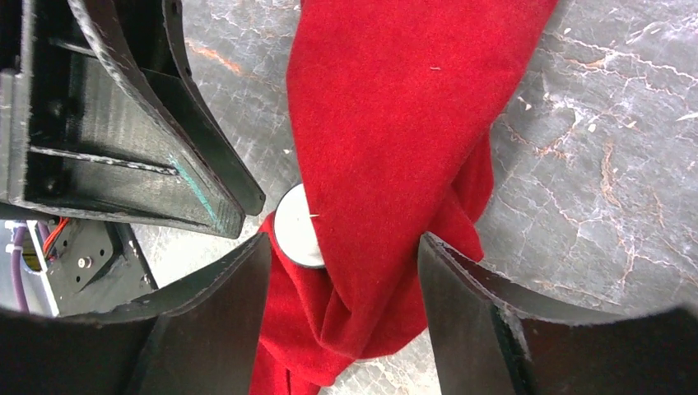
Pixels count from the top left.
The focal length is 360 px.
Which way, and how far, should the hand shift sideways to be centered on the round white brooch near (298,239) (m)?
left: 0.022 metres
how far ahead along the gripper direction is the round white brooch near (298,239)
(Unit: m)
0.011 metres
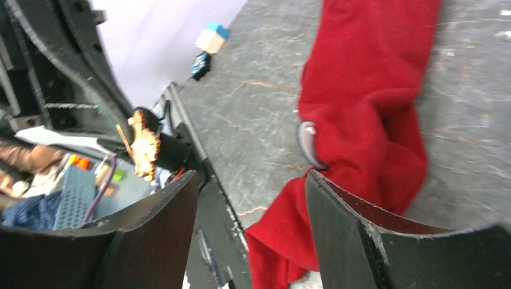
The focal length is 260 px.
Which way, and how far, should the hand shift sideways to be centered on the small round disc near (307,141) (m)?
right: 0.042 metres
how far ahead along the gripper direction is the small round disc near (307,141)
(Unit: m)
0.045 metres
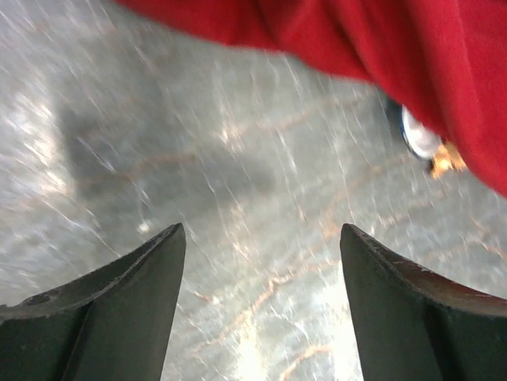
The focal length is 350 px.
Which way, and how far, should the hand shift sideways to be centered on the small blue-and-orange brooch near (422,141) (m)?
right: 0.088 metres
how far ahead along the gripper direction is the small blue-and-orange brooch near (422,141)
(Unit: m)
0.060 metres
